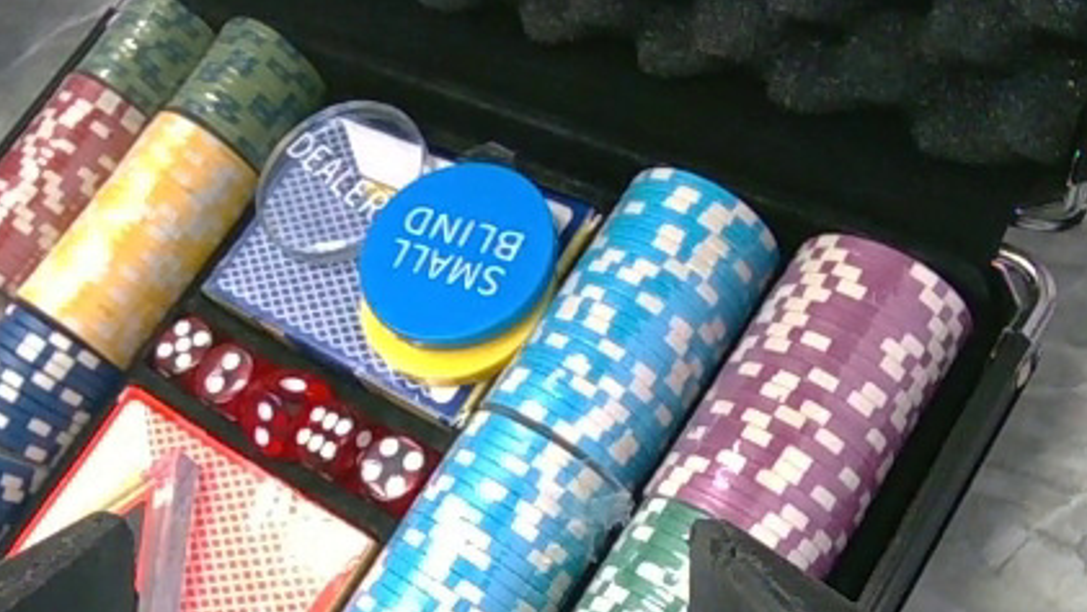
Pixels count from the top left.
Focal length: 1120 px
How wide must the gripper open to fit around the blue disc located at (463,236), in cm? 4.9
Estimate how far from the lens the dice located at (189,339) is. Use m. 0.305
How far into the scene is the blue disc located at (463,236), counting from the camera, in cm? 27.3
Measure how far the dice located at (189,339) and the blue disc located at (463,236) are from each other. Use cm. 8.4
